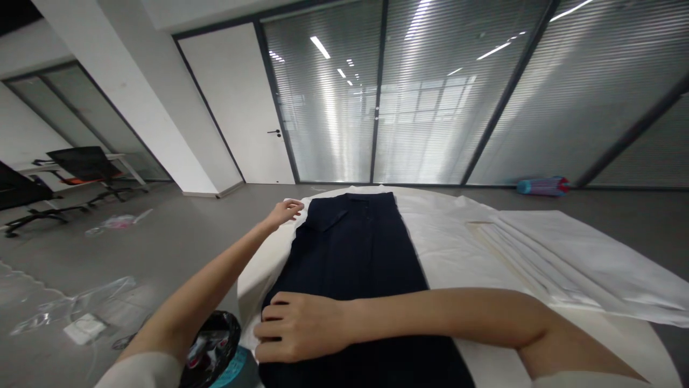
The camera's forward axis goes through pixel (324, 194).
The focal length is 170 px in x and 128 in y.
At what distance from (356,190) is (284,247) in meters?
0.450

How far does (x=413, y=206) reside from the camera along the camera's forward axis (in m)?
0.608

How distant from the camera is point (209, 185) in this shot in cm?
242.0

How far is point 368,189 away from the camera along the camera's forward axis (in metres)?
0.772

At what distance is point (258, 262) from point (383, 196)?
515mm

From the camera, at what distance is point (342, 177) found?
16.995 feet

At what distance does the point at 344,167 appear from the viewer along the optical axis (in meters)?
5.208

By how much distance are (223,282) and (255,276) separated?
12.1 cm

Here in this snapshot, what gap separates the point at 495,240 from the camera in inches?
16.62

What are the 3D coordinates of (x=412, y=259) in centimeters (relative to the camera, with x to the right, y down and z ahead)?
(20.4, 19.9, 39.4)

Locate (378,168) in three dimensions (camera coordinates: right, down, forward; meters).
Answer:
(1.189, -0.759, 3.753)

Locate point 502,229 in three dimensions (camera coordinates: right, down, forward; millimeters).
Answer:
(430, 114, 413)

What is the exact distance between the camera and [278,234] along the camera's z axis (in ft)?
1.708

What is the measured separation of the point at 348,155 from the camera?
5.512 meters

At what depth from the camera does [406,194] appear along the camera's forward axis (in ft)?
2.230

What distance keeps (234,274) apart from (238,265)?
2.1cm

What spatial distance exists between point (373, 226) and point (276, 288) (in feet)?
1.055
